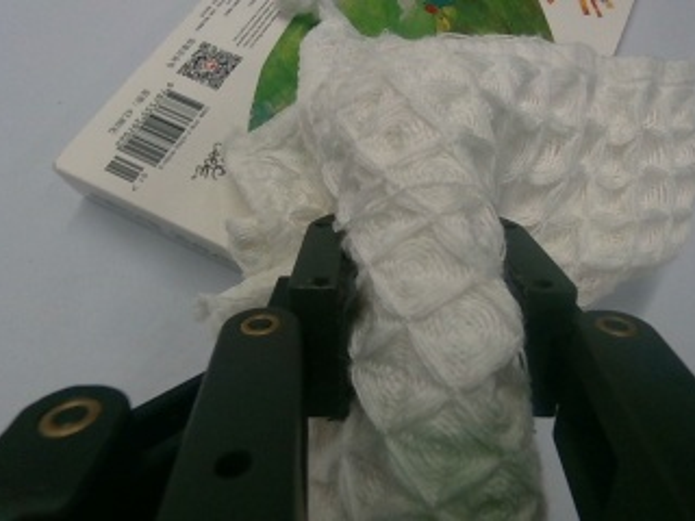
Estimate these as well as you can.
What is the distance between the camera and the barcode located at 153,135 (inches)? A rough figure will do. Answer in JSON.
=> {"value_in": 5}
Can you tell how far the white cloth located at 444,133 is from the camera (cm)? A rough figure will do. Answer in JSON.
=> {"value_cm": 8}
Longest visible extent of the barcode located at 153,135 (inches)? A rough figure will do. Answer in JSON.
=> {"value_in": 1}
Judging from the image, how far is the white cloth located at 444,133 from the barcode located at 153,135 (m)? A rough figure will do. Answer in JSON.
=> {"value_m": 0.09}
